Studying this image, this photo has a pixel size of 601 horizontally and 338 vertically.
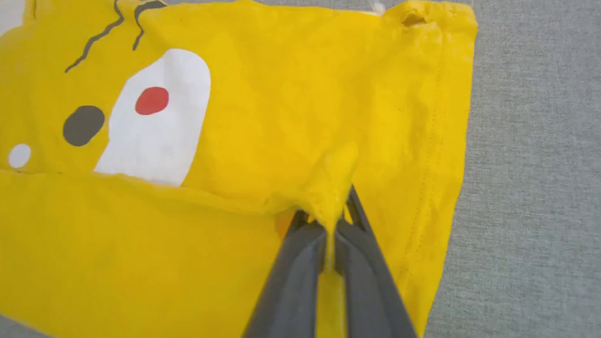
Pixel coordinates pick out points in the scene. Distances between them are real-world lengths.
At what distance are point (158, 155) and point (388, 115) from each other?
0.433 ft

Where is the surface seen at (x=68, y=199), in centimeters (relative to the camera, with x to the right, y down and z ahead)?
(-13.1, 1.7, 18.0)

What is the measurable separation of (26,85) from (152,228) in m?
0.171

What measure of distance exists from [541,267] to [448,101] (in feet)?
0.278

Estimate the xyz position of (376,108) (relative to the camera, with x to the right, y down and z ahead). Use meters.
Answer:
(0.040, -0.031, 0.158)

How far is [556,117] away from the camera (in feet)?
0.461

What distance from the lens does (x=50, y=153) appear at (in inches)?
8.11

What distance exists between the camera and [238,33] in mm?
194

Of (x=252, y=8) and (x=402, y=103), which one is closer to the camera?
(x=402, y=103)

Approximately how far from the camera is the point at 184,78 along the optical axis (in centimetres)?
19.2

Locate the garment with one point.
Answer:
(268, 93)

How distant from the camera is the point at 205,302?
152 mm

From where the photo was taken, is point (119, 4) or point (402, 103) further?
point (119, 4)

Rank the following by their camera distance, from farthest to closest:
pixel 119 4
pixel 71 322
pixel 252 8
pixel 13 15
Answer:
pixel 13 15, pixel 119 4, pixel 252 8, pixel 71 322

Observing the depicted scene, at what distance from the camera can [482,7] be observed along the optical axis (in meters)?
0.166

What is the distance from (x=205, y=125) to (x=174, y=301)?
0.092 metres

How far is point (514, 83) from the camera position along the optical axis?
14.9cm

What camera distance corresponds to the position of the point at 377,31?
0.563ft
